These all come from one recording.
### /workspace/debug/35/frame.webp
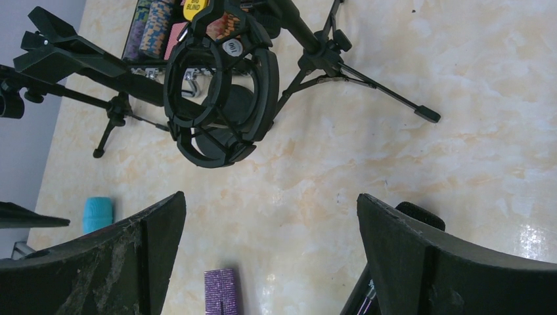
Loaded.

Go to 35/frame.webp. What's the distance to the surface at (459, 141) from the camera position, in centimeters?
~25.3 cm
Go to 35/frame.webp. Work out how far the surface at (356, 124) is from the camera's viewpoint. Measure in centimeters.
~30.5 cm
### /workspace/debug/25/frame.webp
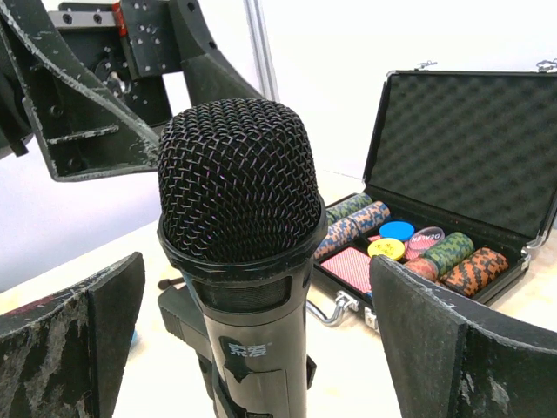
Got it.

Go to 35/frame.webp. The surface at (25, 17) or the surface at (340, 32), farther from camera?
the surface at (25, 17)
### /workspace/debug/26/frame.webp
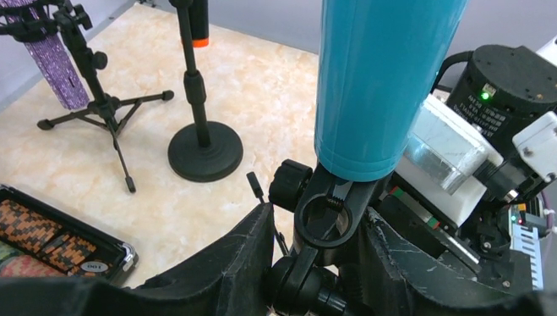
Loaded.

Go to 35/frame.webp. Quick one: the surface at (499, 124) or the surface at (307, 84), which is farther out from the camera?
the surface at (307, 84)
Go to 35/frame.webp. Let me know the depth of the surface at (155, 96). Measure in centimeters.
~29.1 cm
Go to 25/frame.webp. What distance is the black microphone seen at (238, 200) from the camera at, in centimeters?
~8.9 cm
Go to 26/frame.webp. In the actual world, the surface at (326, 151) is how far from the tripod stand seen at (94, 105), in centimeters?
~50.3 cm
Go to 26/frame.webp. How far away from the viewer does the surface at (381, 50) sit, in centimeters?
~8.3 cm
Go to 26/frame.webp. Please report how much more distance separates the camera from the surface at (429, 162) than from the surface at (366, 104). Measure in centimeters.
~5.3 cm
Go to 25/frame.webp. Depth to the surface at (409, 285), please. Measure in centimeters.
~11.2 cm
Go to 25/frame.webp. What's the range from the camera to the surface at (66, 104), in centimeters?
~20.7 cm
